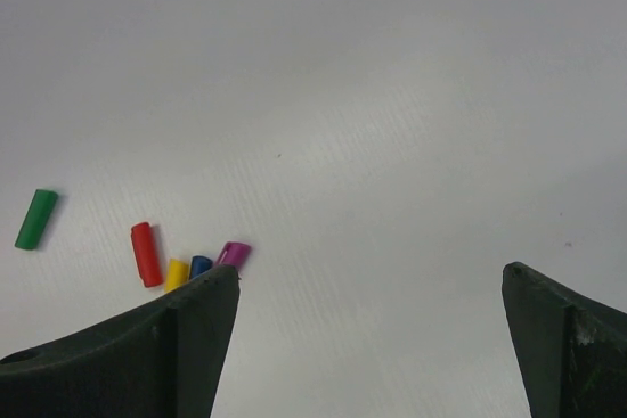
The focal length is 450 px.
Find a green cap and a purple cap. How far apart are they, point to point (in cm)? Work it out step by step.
Green cap: pixel (43, 199), depth ≈ 29.2 cm
Purple cap: pixel (234, 254), depth ≈ 28.8 cm
Offset across the image ≈ 13.3 cm
Depth offset = 29.2 - 28.8 = 0.4 cm
Straight-line distance = √(offset across the image² + depth offset²) = √(13.3² + 0.4²) = 13.3 cm
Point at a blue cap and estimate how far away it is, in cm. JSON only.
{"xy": [198, 262], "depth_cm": 28.8}
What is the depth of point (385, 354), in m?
0.285
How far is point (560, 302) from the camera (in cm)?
10.5
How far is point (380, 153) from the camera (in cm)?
30.2
